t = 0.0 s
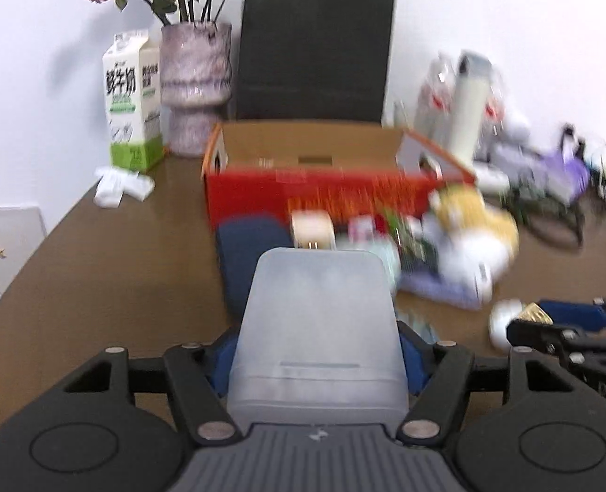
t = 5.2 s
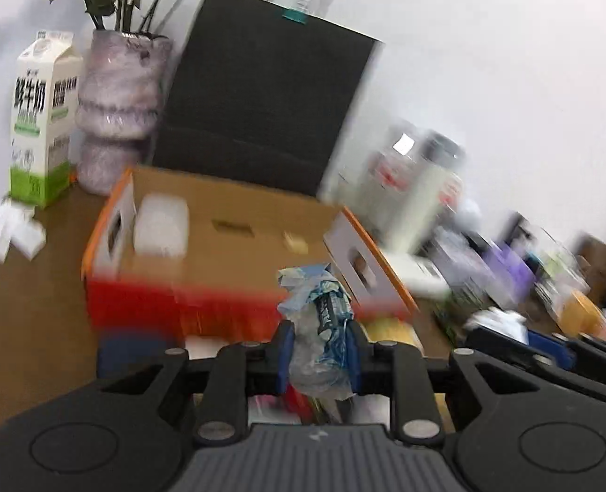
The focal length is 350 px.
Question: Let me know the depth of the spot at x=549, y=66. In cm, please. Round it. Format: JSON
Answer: {"result_cm": 55}

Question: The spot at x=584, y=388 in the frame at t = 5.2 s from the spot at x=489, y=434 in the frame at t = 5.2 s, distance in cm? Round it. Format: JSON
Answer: {"result_cm": 10}

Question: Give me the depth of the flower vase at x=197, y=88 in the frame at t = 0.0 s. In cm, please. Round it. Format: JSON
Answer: {"result_cm": 52}

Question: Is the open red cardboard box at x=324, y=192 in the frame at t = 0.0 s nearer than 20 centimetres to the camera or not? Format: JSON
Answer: {"result": false}

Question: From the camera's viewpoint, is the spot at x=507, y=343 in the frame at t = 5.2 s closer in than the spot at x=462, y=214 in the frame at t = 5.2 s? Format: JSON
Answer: {"result": true}

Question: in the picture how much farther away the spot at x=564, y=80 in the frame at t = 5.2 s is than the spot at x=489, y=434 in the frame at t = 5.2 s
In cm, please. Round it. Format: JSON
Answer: {"result_cm": 52}

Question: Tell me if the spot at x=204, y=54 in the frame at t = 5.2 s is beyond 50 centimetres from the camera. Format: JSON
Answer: {"result": false}

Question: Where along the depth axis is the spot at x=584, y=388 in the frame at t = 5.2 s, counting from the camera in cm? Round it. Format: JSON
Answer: {"result_cm": 10}

